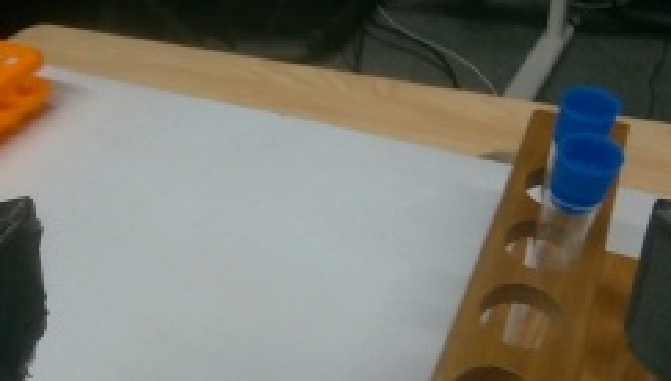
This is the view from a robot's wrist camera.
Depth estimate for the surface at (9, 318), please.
7.1 cm

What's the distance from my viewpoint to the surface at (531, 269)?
18.9 cm

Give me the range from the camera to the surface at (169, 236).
33.8 cm

